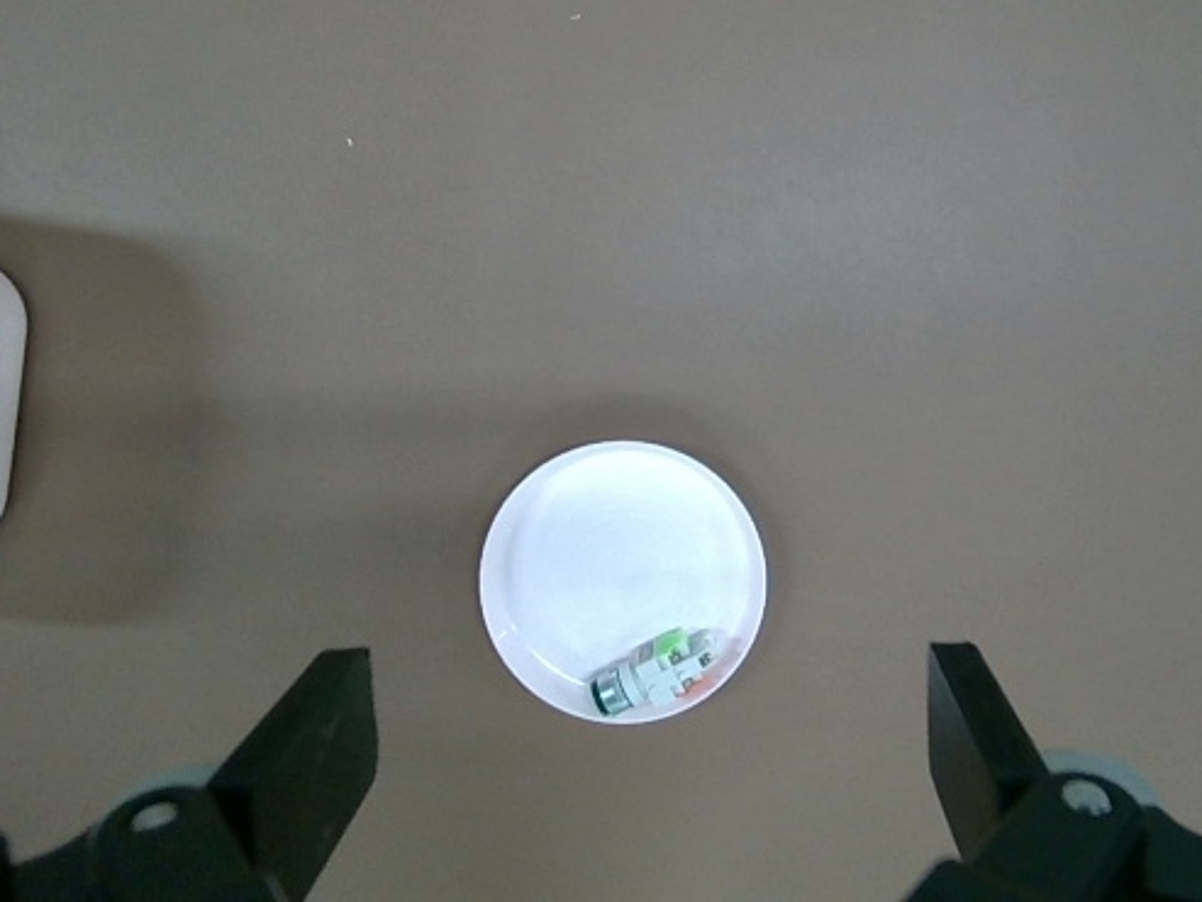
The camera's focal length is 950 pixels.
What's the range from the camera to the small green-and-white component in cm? 59.8
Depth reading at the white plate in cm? 62.0
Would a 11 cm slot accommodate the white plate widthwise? No.
